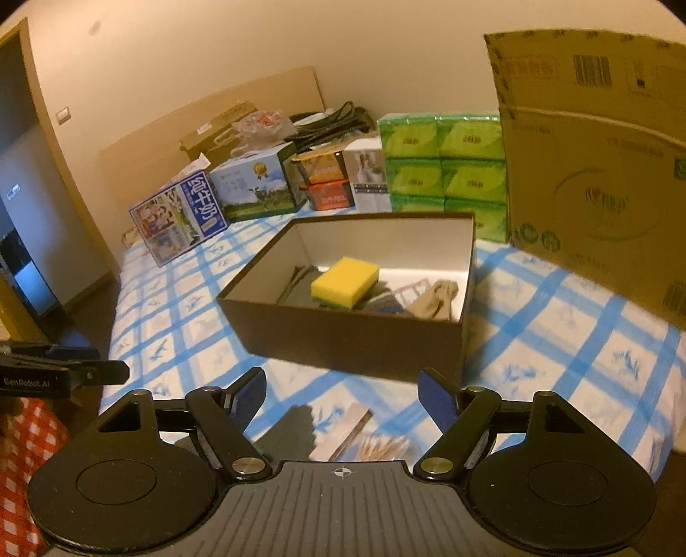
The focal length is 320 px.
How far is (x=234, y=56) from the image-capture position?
1381 millimetres

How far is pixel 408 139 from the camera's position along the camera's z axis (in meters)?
0.577

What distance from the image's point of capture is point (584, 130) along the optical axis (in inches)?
11.78

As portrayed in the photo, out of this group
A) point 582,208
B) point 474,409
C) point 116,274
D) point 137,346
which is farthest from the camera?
point 116,274

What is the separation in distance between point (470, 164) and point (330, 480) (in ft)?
1.971

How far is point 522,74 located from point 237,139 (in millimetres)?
1277

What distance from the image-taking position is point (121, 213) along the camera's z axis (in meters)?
1.422

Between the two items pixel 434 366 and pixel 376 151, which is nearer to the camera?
pixel 434 366

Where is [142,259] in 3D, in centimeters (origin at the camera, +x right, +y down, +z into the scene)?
(-76.3, -13.7, 104.9)

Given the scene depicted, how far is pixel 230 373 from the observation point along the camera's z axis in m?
0.482

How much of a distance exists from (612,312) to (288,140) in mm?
1373

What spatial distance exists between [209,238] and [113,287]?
2.095 metres

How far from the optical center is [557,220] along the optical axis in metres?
0.432

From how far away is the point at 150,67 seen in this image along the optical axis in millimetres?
1173

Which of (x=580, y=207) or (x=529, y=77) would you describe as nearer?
(x=529, y=77)

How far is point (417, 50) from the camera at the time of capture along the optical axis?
3.244 ft

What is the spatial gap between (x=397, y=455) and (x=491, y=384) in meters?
0.150

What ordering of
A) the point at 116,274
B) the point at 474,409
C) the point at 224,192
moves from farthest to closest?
the point at 116,274, the point at 224,192, the point at 474,409

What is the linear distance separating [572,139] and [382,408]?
455 millimetres

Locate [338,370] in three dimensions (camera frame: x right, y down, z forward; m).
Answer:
(-0.005, 0.102, 0.432)

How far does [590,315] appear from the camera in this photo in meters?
0.371

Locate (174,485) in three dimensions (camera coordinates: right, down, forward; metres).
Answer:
(-0.031, 0.036, 0.046)

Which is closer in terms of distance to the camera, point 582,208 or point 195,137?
point 582,208
